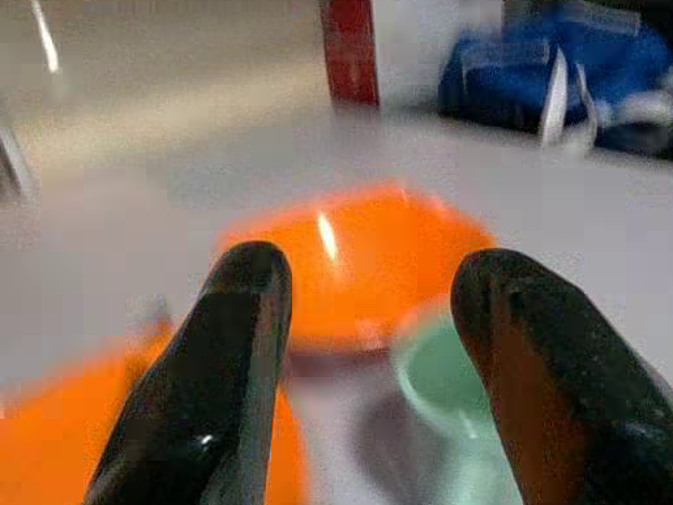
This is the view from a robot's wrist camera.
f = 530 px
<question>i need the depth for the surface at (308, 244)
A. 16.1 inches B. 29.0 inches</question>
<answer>A</answer>
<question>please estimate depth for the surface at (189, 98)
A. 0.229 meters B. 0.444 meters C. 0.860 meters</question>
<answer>C</answer>
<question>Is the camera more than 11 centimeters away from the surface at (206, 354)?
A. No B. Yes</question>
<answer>A</answer>
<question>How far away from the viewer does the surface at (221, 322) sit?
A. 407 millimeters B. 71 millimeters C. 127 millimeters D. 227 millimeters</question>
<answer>B</answer>
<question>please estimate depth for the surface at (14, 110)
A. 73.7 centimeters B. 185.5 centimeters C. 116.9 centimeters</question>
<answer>A</answer>
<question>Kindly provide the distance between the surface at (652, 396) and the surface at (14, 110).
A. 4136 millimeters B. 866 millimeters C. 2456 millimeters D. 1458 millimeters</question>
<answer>B</answer>
